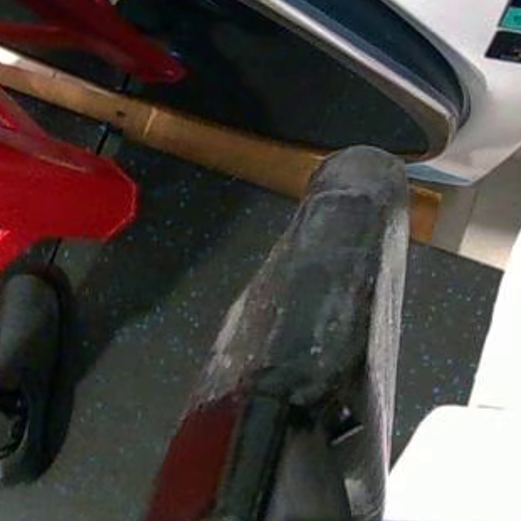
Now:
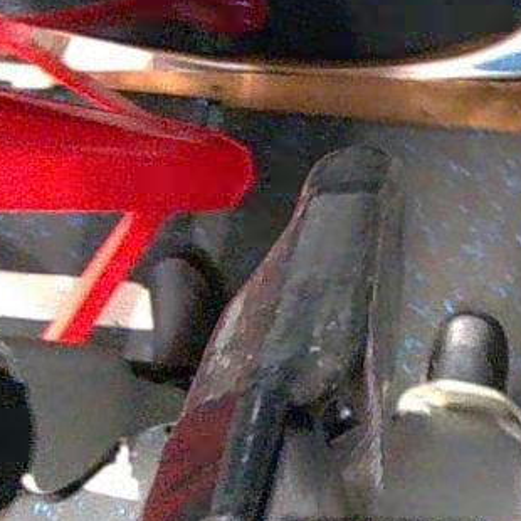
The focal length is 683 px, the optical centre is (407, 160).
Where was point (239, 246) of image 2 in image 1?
[101, 275]
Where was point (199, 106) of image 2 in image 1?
[97, 131]
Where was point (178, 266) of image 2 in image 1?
[34, 284]
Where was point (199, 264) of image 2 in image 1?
[56, 286]
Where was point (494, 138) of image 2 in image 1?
hidden
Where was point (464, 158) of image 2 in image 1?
hidden
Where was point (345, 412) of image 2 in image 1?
on the gripper
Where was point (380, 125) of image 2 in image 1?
[270, 195]
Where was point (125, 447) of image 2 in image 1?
out of view
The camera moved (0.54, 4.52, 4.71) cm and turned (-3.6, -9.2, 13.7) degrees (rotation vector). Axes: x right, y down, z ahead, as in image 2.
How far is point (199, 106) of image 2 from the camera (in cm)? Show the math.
In image 1: (97, 131)
Lens distortion: small
Corrected for the turn = (97, 131) rotated by (3.6, 9.2, -13.7) degrees = (217, 149)
Parallax in y = 149 − 106 = 43 px
Pixels from centre = 149 − 160 = -11 px
Depth = (focal length × move down − pixels from centre × move ahead) ÷ parallax = (683 × 4.52 − (-11) × 4.71) ÷ 43 = (3087.16 − (-51.81)) ÷ 43 = 3138.97 ÷ 43 = 73.0 cm
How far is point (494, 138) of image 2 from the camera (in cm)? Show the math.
In image 1: hidden, so can't triangulate
Estimated depth ≈ 64.4 cm
